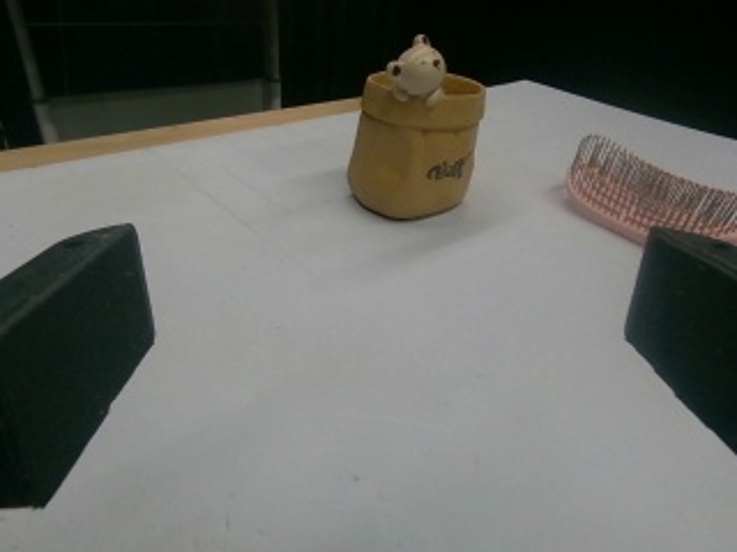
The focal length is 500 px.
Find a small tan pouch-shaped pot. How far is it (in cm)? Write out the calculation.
Location: (413, 143)
Edges: (400, 220), (423, 101)
Apparent size = √((423 − 400)² + (220 − 101)²) = 121 px
Physical size ≈ 7.3 cm
Depth = focal length × physical size ÷ apparent size = 500 × 7.3 ÷ 121 = 30.2 cm
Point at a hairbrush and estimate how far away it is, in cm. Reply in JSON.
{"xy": [671, 196], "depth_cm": 32.5}
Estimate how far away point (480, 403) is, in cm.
19.8
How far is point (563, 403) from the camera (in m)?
0.20
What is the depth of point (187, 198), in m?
0.33
